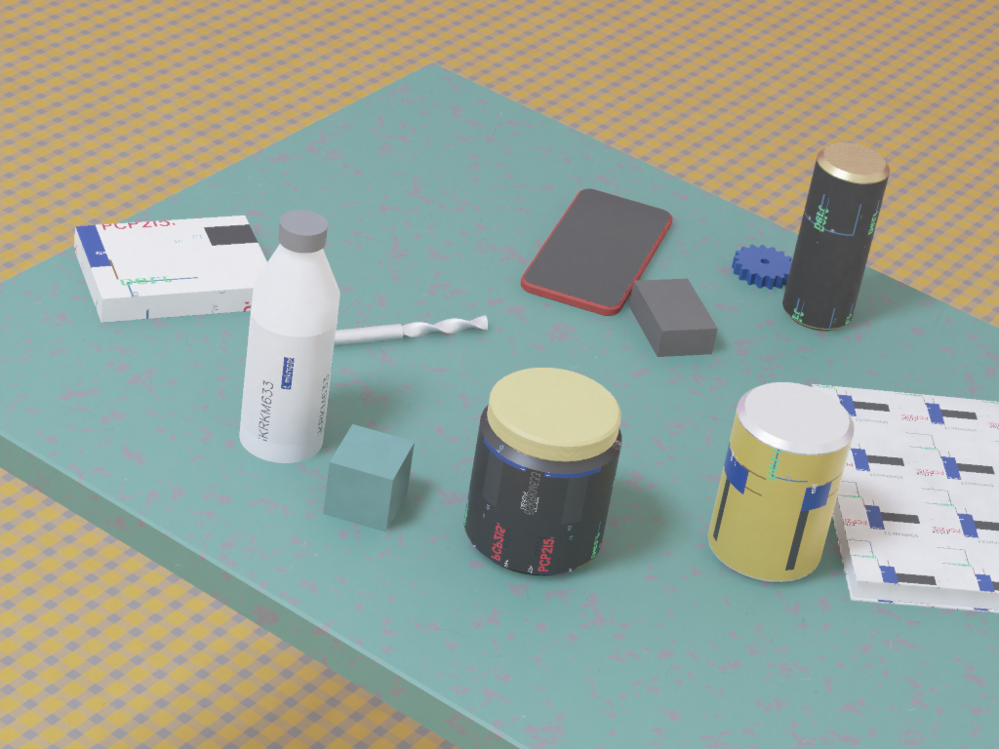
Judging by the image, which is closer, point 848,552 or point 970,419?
point 848,552

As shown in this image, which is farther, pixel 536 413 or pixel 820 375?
pixel 820 375

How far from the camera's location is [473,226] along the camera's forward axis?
1907 mm

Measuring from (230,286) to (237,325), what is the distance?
0.091ft

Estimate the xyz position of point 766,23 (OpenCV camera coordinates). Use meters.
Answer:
(0.392, -0.515, 3.687)

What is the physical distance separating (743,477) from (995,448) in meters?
0.251

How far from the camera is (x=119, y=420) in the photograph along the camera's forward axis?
64.80 inches

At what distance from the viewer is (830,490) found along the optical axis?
5.133 feet

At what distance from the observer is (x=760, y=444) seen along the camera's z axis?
1.542 metres

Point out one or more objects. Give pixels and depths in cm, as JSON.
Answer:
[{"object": "block", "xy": [672, 317], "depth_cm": 179.7}, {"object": "phone", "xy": [597, 252], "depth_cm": 188.5}]

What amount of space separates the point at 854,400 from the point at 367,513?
378 mm

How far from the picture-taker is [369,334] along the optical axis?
1752 mm

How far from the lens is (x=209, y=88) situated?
3304 millimetres

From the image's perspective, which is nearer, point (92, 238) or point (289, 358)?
point (289, 358)

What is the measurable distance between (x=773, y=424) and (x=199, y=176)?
1682 mm

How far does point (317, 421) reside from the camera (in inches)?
64.06

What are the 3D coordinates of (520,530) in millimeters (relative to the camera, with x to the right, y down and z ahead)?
(13, 96, 1546)

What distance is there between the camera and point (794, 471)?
5.061ft
